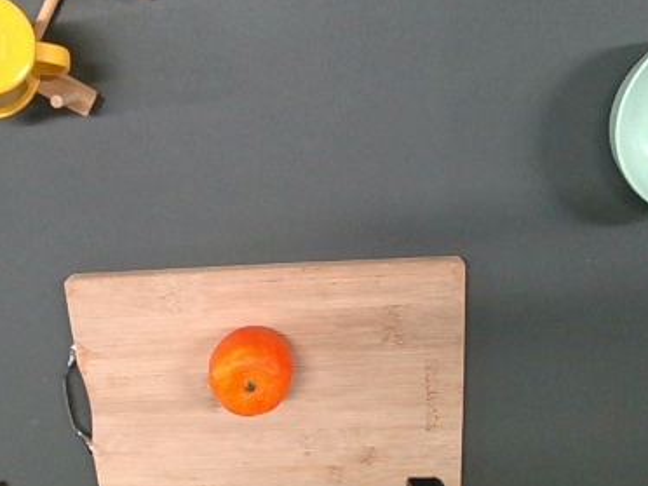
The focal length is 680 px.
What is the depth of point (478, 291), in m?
0.556
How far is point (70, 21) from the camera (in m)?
0.519
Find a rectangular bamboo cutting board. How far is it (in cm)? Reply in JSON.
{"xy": [354, 436], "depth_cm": 58.9}
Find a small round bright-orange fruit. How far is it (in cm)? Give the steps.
Position in the image: (251, 370)
Opposite edges: (250, 326), (250, 415)
Span in the image = 415 - 326 = 89 px
True span ≈ 7.1 cm
Distance from the camera = focal length × true span / span in the image = 680 × 7.1 / 89 = 54.2 cm
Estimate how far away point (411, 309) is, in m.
0.550
